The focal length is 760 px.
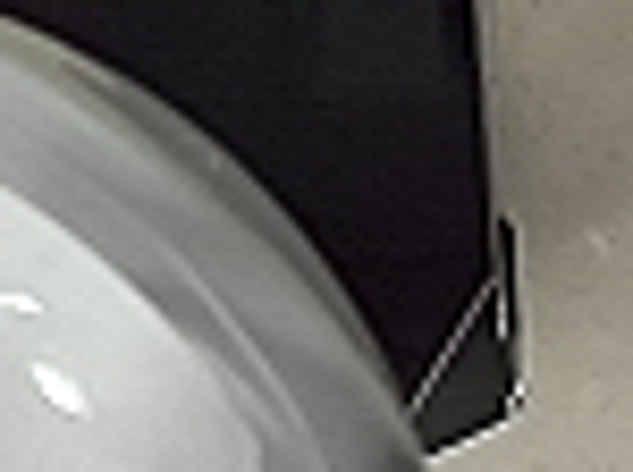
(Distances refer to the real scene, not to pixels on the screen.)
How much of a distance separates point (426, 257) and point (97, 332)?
10.29 inches

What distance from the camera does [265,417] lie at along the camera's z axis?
14.5 cm

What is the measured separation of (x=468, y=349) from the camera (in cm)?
40.4

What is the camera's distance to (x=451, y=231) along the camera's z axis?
41.1 centimetres

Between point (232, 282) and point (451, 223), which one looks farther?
point (451, 223)

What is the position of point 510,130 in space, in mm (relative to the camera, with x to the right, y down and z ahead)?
(158, -89, 658)

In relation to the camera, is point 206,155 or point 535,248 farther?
point 535,248

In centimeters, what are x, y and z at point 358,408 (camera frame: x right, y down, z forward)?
(0.7, 3.3, 15.0)

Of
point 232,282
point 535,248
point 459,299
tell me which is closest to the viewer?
point 232,282

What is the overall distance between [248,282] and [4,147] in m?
0.052

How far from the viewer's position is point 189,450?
0.563 feet

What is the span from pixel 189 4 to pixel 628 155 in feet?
1.466

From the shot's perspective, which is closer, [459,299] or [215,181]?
[215,181]

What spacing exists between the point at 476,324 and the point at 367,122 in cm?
12.1

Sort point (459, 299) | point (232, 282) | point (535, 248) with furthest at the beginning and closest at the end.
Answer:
point (535, 248), point (459, 299), point (232, 282)

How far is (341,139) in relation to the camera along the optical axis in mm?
426

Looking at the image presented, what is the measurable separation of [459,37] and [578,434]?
15.74 inches

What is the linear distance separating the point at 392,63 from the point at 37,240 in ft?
0.987

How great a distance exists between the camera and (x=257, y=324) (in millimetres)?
144

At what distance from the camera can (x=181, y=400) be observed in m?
0.172

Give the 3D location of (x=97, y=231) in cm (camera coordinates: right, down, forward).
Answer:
(-4.1, -0.1, 13.8)

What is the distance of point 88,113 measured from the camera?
14.3 centimetres

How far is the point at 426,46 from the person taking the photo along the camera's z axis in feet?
1.414
